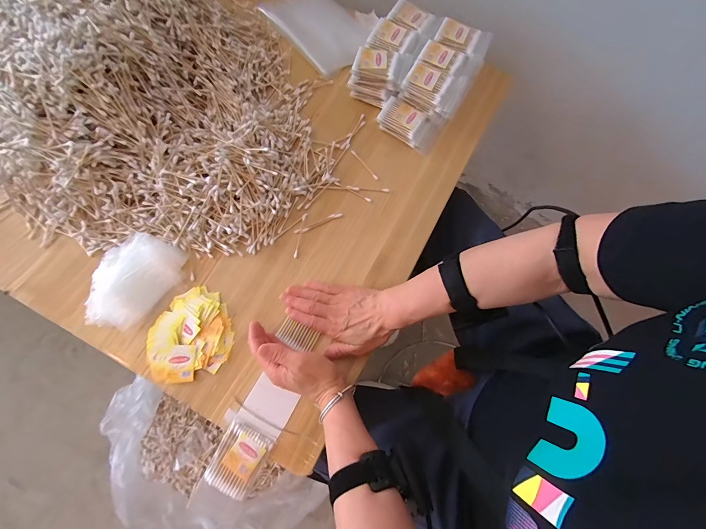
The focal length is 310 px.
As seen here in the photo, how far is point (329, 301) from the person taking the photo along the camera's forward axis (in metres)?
0.44

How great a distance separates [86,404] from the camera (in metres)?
0.93

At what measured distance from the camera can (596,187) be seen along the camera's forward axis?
73.1 centimetres

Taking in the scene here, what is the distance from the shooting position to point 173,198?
444 millimetres

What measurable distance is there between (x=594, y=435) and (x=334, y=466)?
0.23 meters

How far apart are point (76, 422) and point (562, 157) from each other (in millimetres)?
1487

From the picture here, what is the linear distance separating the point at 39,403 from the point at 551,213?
1566 millimetres

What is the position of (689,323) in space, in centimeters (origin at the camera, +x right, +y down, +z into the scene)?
(20.7, 3.7, 19.1)

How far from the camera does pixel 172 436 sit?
747 millimetres

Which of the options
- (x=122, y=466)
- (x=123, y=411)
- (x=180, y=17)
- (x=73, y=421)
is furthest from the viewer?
(x=73, y=421)

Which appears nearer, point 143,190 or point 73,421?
point 143,190

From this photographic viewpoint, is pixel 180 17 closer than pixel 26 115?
No

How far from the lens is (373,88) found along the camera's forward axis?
1.673 feet

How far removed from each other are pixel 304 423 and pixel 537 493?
28.3cm

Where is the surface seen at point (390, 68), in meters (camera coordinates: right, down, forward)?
(0.059, -0.308, 0.485)

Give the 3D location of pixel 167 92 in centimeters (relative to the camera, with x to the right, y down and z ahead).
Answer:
(-29.0, -26.8, 48.2)

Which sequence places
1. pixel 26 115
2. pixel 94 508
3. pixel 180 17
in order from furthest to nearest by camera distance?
pixel 94 508 > pixel 180 17 > pixel 26 115

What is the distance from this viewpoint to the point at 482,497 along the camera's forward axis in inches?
12.48

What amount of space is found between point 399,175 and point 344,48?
0.26 metres

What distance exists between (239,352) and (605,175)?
0.84 m

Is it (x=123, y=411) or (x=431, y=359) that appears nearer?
(x=123, y=411)

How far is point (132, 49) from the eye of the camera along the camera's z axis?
1.451ft

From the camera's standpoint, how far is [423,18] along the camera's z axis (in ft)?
1.63
